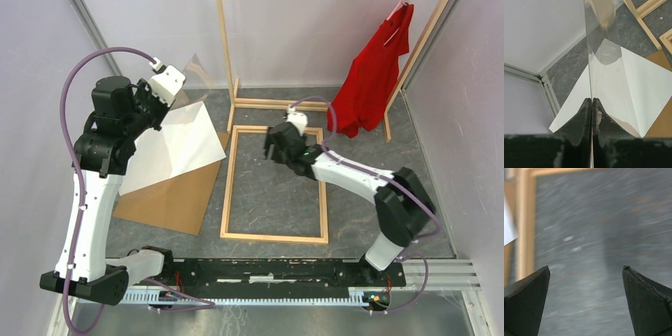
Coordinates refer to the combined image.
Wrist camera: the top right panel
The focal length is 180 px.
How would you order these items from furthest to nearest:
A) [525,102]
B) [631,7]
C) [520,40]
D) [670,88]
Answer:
[525,102]
[520,40]
[631,7]
[670,88]

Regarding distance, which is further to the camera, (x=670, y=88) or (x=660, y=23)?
(x=660, y=23)

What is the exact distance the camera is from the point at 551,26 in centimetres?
61.8

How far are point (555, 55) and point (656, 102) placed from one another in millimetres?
439

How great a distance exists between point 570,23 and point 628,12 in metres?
0.21

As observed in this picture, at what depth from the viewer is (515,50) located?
0.64 m

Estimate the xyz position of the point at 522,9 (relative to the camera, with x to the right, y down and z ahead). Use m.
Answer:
(-0.196, -0.223, 0.530)

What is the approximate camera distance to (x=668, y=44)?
1.636 feet

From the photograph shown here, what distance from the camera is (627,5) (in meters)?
0.62

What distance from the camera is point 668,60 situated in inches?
19.75

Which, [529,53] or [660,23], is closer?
[660,23]

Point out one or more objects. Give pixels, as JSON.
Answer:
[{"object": "clear pane", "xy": [600, 21]}]

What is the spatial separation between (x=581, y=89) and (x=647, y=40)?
0.28 metres

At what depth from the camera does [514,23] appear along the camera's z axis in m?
0.56

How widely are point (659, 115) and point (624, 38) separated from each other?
27.5 centimetres

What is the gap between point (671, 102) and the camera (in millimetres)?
470

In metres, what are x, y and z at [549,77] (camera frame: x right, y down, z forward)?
(-0.156, -0.026, 0.735)

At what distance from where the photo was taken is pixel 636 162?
0.099ft
